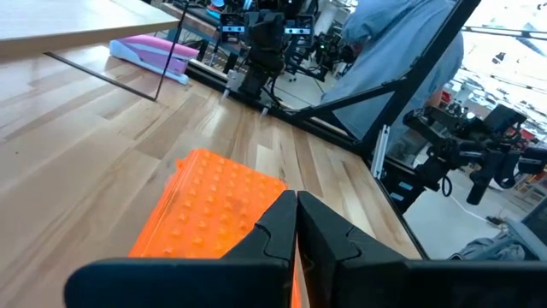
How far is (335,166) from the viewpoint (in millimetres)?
654

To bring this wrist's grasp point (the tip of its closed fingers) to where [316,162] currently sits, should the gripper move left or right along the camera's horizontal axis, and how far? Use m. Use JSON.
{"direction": "right", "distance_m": 0.082}

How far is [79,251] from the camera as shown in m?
0.225

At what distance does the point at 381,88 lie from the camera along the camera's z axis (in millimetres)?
714

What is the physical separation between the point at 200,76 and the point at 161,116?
0.272 m

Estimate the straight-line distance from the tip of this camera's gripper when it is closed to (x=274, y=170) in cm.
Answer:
38.6

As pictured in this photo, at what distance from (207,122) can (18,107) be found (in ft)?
0.883

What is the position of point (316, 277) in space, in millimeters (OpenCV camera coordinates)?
(12, 34, 79)

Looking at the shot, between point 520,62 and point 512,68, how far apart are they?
12.0 cm

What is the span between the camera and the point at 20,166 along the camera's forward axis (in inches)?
10.38

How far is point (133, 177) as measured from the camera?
1.055 ft

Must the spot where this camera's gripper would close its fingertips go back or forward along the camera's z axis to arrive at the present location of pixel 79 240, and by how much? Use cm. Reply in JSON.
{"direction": "forward", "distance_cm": 12.2}

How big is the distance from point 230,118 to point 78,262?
1.391 feet

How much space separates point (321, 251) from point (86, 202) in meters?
0.274

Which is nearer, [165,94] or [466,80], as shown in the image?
[165,94]

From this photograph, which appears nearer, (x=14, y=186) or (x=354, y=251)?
(x=354, y=251)

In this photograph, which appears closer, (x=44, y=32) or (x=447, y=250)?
(x=44, y=32)

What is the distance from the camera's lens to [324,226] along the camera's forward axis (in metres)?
0.075

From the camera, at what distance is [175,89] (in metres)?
0.597

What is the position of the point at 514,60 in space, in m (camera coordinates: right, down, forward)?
(3.452, -1.390, 3.962)

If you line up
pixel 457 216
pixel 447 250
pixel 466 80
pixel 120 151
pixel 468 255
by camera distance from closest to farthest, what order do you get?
pixel 120 151 < pixel 468 255 < pixel 447 250 < pixel 457 216 < pixel 466 80

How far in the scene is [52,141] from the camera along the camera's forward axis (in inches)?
12.19

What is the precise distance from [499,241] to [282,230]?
5.309 ft

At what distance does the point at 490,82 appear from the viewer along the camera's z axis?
415.4 centimetres

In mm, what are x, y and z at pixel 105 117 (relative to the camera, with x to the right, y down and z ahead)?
(-243, -56, 394)

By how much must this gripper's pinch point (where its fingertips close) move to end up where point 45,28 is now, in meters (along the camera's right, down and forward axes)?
(-0.166, -0.106, 0.076)

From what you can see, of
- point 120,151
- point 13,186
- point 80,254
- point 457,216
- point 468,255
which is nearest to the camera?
point 80,254
